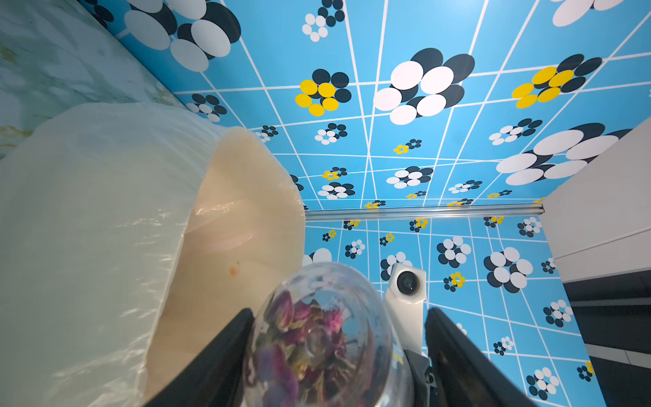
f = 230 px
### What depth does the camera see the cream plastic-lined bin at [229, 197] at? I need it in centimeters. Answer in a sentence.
The distance from the camera to the cream plastic-lined bin at [229, 197] is 26.5 centimeters.

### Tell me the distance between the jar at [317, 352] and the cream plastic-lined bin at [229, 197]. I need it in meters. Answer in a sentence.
In the real scene, the jar at [317, 352] and the cream plastic-lined bin at [229, 197] are separated by 0.229 meters, point to point.

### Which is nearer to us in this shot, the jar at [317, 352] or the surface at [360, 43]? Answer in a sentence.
Of the jar at [317, 352] and the surface at [360, 43], the shallower in depth is the jar at [317, 352].

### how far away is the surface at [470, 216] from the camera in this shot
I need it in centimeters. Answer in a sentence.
From where the picture was taken, the surface at [470, 216] is about 85.6 centimeters away.

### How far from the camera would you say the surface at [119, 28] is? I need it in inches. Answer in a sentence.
The depth of the surface at [119, 28] is 14.2 inches.

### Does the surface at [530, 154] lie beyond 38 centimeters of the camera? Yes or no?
Yes.

